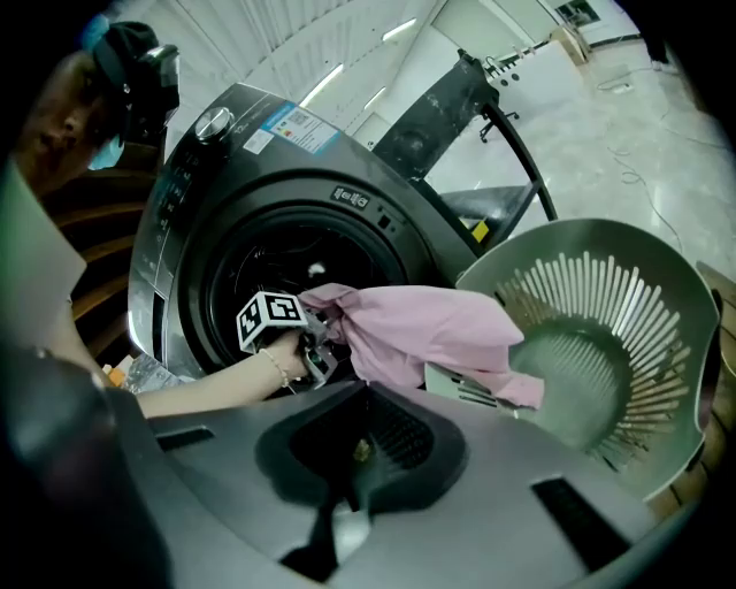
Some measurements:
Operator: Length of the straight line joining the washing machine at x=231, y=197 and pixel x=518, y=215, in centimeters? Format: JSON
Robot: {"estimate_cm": 82.3}
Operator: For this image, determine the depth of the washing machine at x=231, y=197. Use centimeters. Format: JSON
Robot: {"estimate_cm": 18.8}
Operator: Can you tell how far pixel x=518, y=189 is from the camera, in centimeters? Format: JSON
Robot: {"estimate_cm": 51.8}
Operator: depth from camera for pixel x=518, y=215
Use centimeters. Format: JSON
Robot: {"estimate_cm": 49.7}
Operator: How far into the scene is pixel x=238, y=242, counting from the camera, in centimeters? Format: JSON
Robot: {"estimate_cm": 22.1}
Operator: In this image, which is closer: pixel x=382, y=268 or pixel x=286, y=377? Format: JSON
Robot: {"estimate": "pixel x=286, y=377"}
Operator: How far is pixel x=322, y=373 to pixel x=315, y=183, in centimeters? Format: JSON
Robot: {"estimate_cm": 28.6}
